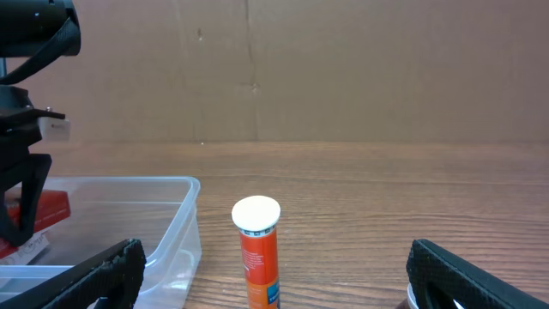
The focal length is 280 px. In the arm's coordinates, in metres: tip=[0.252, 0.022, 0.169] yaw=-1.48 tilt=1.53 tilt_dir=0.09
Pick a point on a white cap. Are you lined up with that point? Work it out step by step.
White cap: pixel (256, 210)
Where the gripper would land, going straight down: below the picture
Offset right in the picture ~ -0.015 m
Offset up in the picture ~ 0.090 m
Picture right, in the arm's axes = (cos(yaw), sin(yaw)) = (cos(-1.48), sin(-1.48)) = (0.091, -0.996)
Picture up, in the arm's axes = (-sin(yaw), cos(yaw)) = (0.996, 0.091)
Move = offset right * picture right + offset up * picture up = -0.015 * (0.091, -0.996) + 0.090 * (0.996, 0.091) = (0.088, 0.023) m
Target = tip + move = (0.252, 0.022) + (0.088, 0.023) = (0.340, 0.045) m
Length of the move = sqrt(0.088**2 + 0.023**2) = 0.091 m
Lined up (within 0.02 m)? 0.091 >= 0.02, so no
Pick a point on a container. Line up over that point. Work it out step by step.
Container: pixel (124, 207)
Where the gripper would land, going straight down: below the picture
Offset right in the picture ~ -0.188 m
Offset up in the picture ~ 0.203 m
Picture right, in the arm's axes = (cos(yaw), sin(yaw)) = (cos(-1.48), sin(-1.48)) = (0.091, -0.996)
Picture up, in the arm's axes = (-sin(yaw), cos(yaw)) = (0.996, 0.091)
Move = offset right * picture right + offset up * picture up = -0.188 * (0.091, -0.996) + 0.203 * (0.996, 0.091) = (0.185, 0.206) m
Target = tip + move = (0.252, 0.022) + (0.185, 0.206) = (0.437, 0.228) m
Length of the move = sqrt(0.185**2 + 0.206**2) = 0.277 m
Lined up before the move (within 0.02 m)? 0.277 >= 0.02, so no
